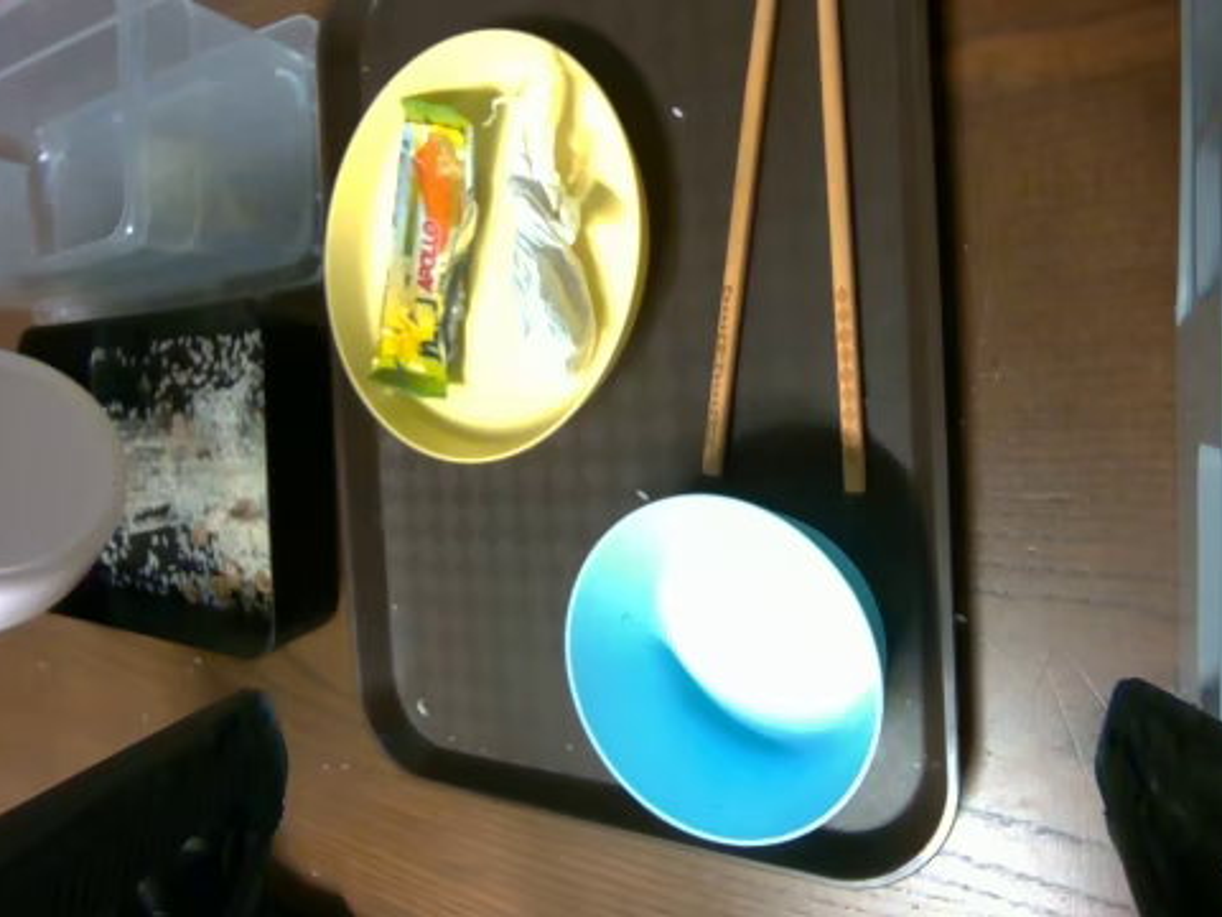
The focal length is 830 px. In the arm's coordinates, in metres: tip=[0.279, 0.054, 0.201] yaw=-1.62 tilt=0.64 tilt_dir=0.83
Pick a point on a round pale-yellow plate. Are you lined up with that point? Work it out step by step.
Round pale-yellow plate: at (505, 408)
Going straight down, the gripper lands at: (988, 537)
Error right in the image ≈ -0.209 m
Error up in the image ≈ 0.044 m
Image right, in the arm's axes = (cos(yaw), sin(yaw)) = (cos(-1.62), sin(-1.62)) = (-0.049, -0.999)
Image up, in the arm's axes = (-sin(yaw), cos(yaw)) = (0.999, -0.049)
Move = error right · image right + error up · image up = -0.209 · (-0.049, -0.999) + 0.044 · (0.999, -0.049) = (0.054, 0.207) m
Goal = tip + move = (0.279, 0.054) + (0.054, 0.207) = (0.333, 0.261) m
Distance to move = √(0.054² + 0.207²) = 0.214 m
Lined up (within 0.02 m)? 0.214 ≥ 0.02, so no
